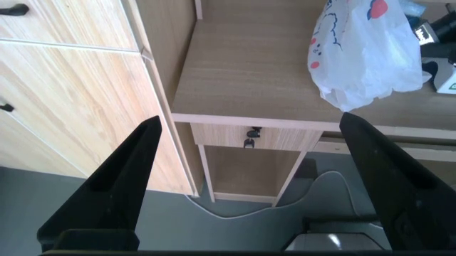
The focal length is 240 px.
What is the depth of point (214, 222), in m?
1.036
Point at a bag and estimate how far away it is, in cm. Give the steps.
Position in the image: (364, 57)
Opposite edges: (308, 55), (420, 55)
Size in the image = 420 - 308 = 112 px
Real size: about 18.2 cm
Depth = focal length * real size / size in the image = 240 * 18.2 / 112 = 39.0 cm
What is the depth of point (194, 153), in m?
0.840
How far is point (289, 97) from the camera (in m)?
0.493
